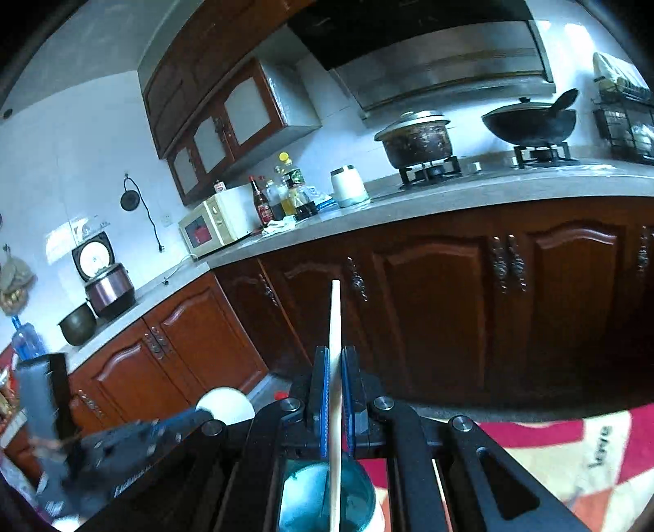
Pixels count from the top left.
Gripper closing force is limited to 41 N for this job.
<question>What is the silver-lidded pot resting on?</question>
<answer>The left gas burner</answer>
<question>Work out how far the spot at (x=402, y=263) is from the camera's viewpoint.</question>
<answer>Approximately 63.1 centimeters</answer>
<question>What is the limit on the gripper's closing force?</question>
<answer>The gripper's closing force is limited to 41 N.</answer>
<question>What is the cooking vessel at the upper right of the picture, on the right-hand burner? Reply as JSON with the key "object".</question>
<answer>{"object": "black wok with a lid"}</answer>
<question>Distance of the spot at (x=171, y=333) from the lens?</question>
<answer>Approximately 95.5 centimeters</answer>
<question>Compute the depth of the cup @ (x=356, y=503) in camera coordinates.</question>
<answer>Approximately 20.2 centimeters</answer>
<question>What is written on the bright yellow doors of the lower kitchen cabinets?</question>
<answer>The lower cabinet doors are dark reddish-brown wood, not bright yellow, and no writing is visible on them.</answer>
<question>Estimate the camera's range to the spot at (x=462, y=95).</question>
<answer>Approximately 66.9 centimeters</answer>
